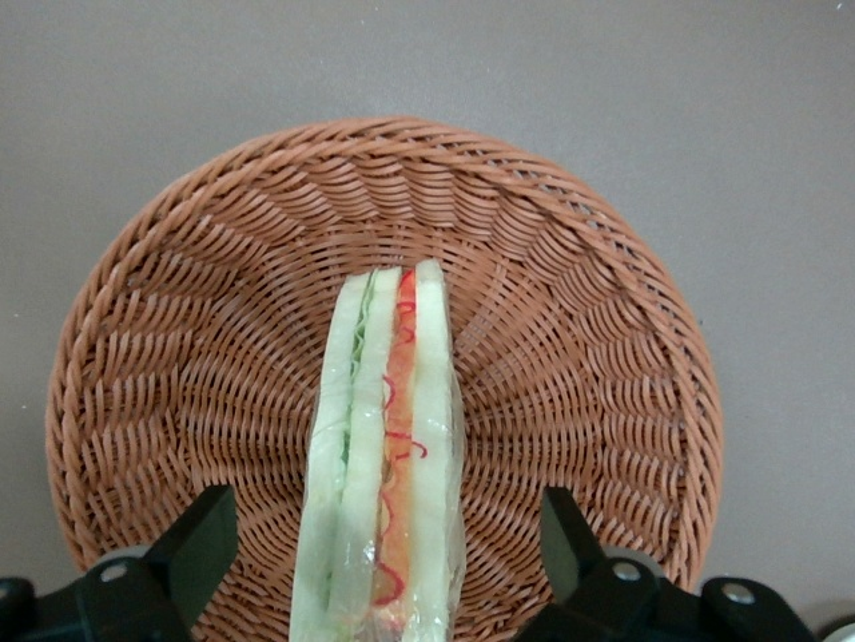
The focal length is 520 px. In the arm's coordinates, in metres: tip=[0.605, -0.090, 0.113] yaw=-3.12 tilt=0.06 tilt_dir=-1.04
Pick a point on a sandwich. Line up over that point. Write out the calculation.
Sandwich: at (388, 442)
Going straight down, the gripper lands at: (395, 480)
Gap right in the picture ~ -0.004 m
Gap up in the picture ~ 0.010 m
Picture right, in the arm's axes = (cos(yaw), sin(yaw)) = (cos(-3.12), sin(-3.12)) = (-1.000, -0.022)
Picture up, in the arm's axes = (-sin(yaw), cos(yaw)) = (0.022, -1.000)
Move = gap right * picture right + gap up * picture up = -0.004 * (-1.000, -0.022) + 0.010 * (0.022, -1.000) = (0.004, -0.010) m
Goal = tip + move = (0.605, -0.090) + (0.004, -0.010) = (0.609, -0.100) m
Length of the move = sqrt(0.004**2 + (-0.010)**2) = 0.011 m
Lined up already (within 0.02 m)? 0.011 < 0.02, so yes
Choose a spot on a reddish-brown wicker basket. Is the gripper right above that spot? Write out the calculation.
Reddish-brown wicker basket: at (175, 336)
Going straight down, the gripper lands at: (395, 480)
Gap right in the picture ~ -0.116 m
Gap up in the picture ~ 0.040 m
Picture right, in the arm's axes = (cos(yaw), sin(yaw)) = (cos(-3.12), sin(-3.12)) = (-1.000, -0.022)
Picture up, in the arm's axes = (-sin(yaw), cos(yaw)) = (0.022, -1.000)
Move = gap right * picture right + gap up * picture up = -0.116 * (-1.000, -0.022) + 0.040 * (0.022, -1.000) = (0.117, -0.037) m
Goal = tip + move = (0.605, -0.090) + (0.117, -0.037) = (0.722, -0.127) m
Length of the move = sqrt(0.117**2 + (-0.037)**2) = 0.123 m
Lined up (within 0.02 m)? 0.123 >= 0.02, so no
